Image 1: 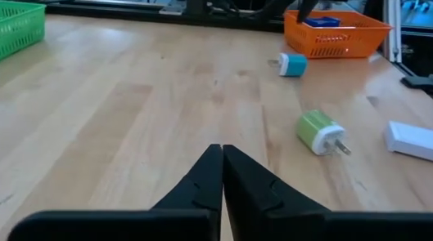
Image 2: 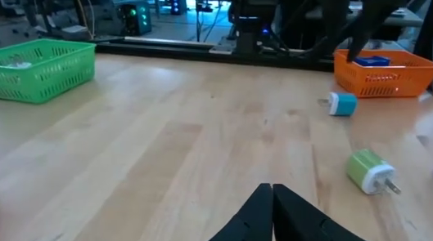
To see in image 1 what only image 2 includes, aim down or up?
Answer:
up
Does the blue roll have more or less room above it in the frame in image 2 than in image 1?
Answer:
more
